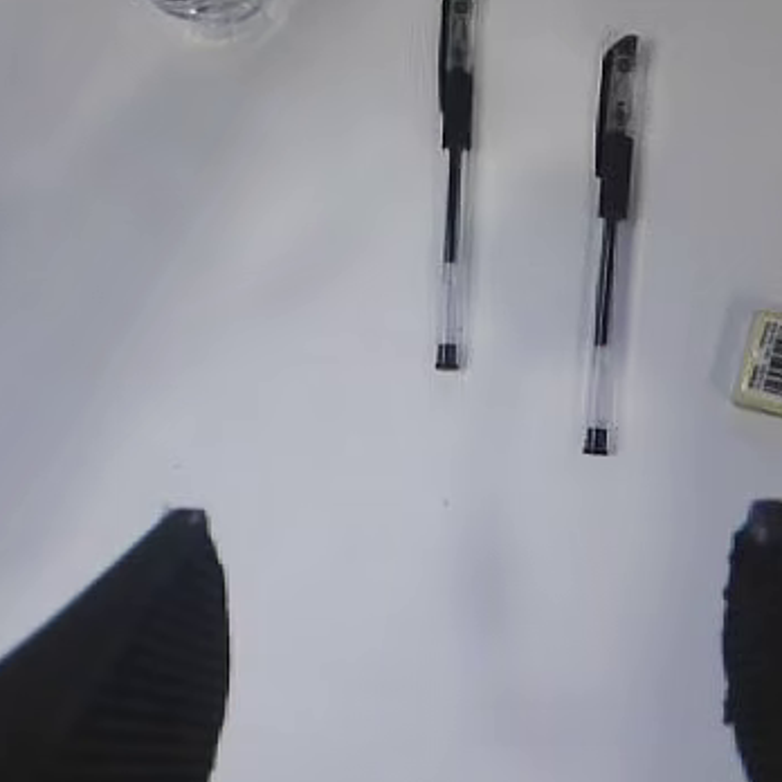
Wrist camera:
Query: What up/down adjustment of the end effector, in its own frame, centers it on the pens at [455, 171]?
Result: 4.9 centimetres down
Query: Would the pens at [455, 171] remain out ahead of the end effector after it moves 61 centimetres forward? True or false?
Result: false
